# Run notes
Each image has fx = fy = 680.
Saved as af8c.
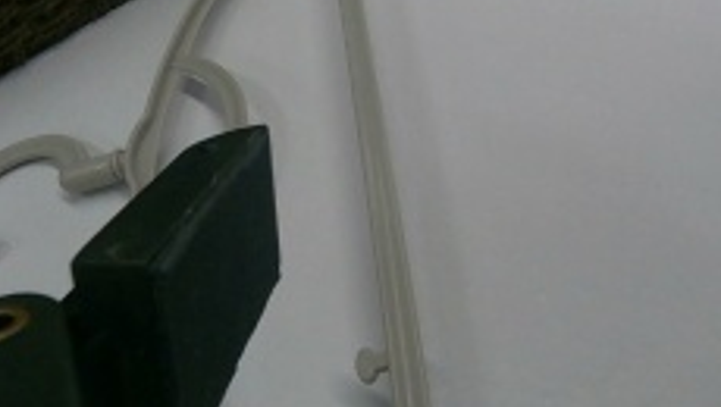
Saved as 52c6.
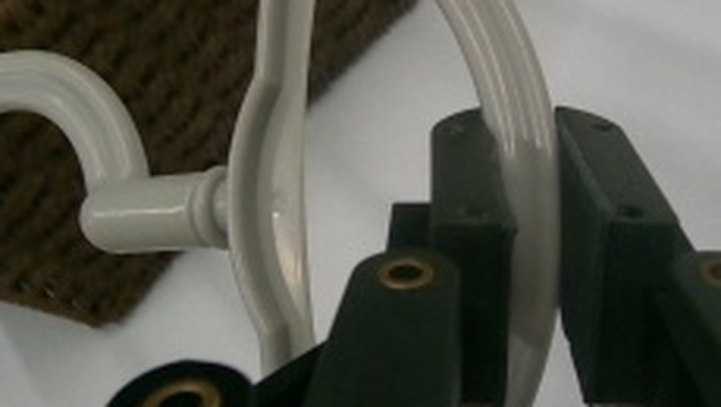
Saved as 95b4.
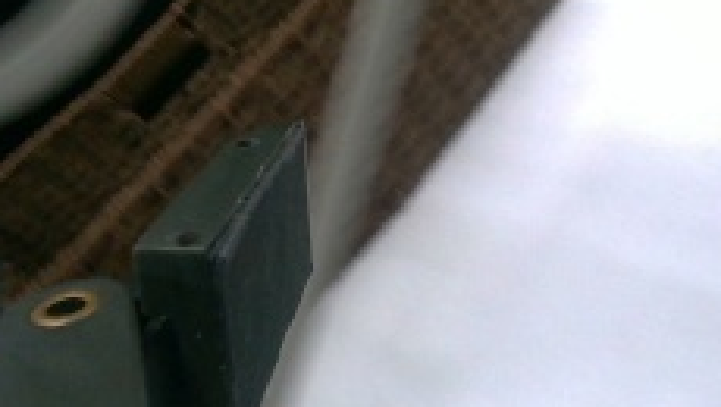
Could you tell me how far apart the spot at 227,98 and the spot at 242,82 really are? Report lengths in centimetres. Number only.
1.1

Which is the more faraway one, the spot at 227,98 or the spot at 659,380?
spot at 227,98

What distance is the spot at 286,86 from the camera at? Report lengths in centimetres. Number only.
34.7

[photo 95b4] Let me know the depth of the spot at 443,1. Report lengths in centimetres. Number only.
37.7

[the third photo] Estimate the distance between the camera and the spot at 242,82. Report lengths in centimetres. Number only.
33.6

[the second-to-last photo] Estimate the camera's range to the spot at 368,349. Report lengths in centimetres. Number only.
6.3

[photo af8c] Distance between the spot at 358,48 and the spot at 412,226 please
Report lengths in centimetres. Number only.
10.3

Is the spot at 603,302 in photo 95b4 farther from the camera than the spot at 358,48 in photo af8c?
no

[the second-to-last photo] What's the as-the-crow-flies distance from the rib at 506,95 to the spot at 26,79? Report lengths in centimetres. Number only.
8.7

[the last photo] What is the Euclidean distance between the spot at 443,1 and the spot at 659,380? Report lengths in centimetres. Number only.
23.4

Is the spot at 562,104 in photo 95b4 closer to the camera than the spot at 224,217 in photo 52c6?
no

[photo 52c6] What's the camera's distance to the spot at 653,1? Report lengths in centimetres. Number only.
23.4

